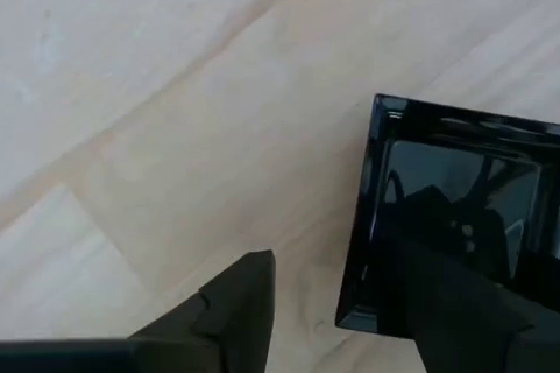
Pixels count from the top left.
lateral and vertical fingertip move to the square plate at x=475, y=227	right: 3.7 cm, then up: 1.1 cm
